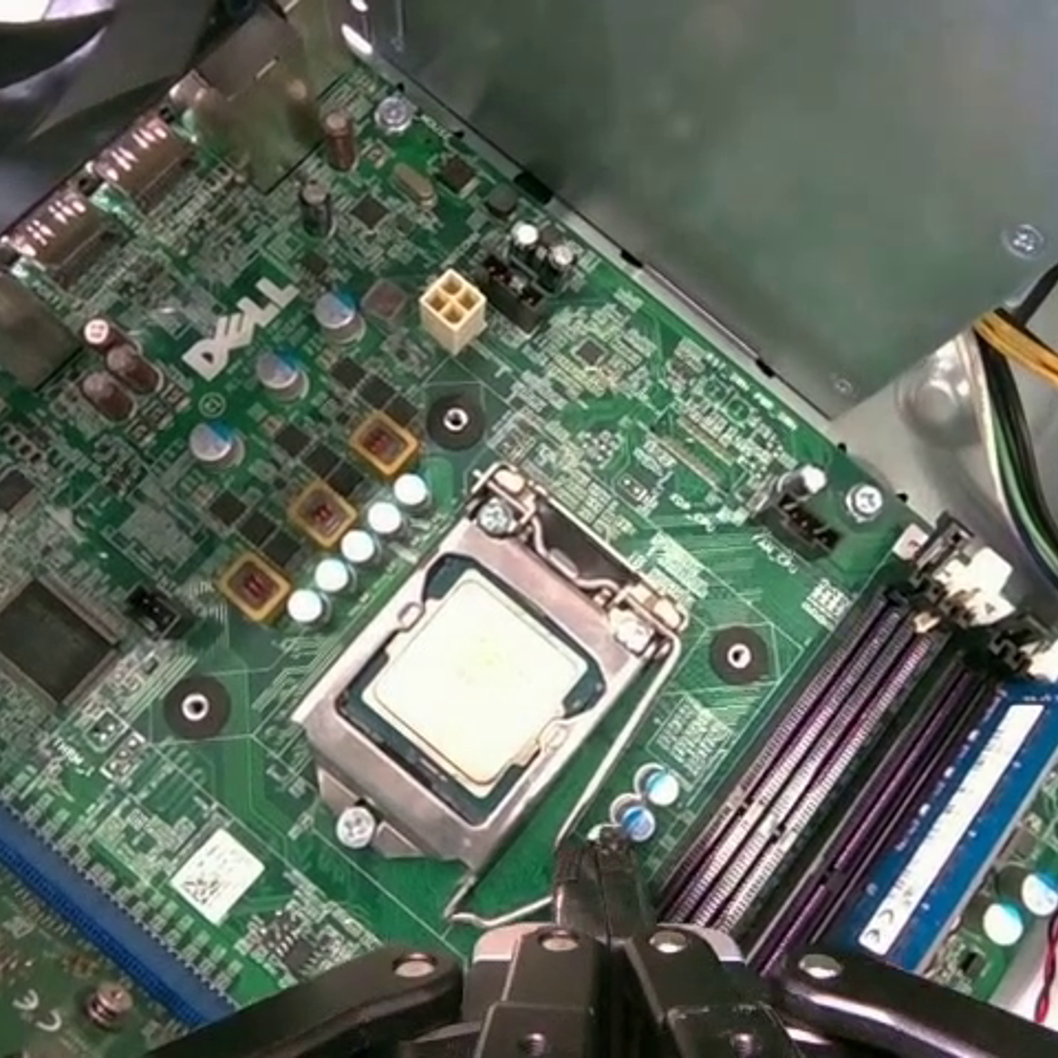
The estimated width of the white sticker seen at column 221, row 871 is 1.3 cm.
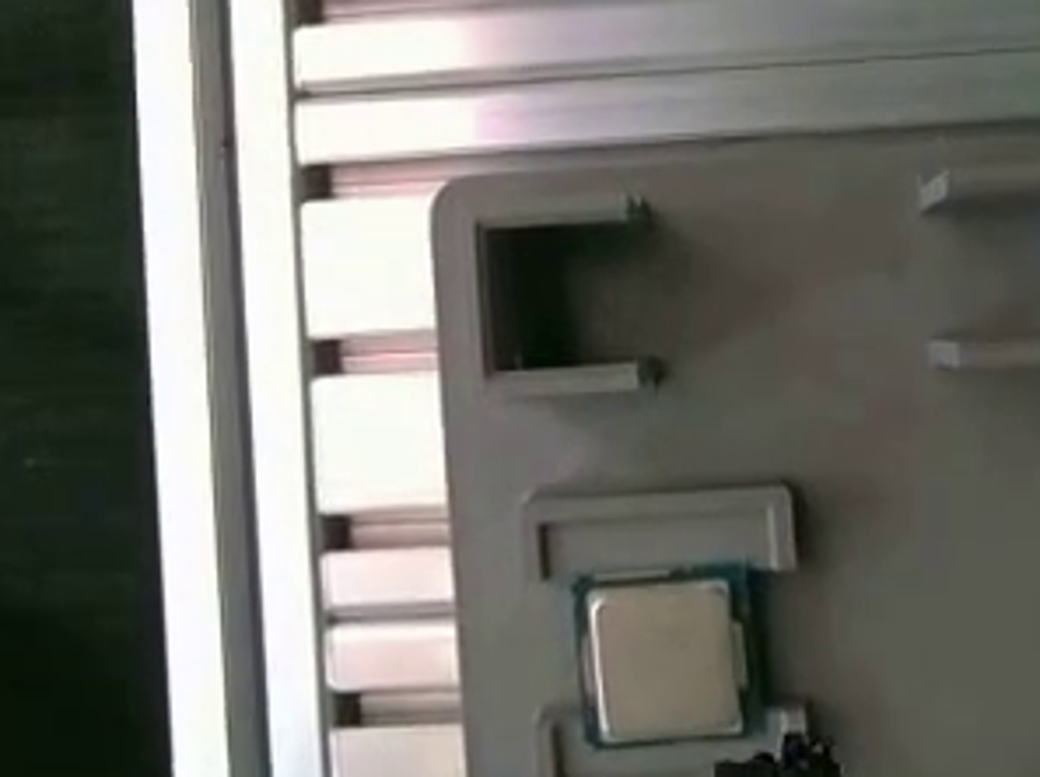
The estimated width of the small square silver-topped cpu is 3.4 cm.
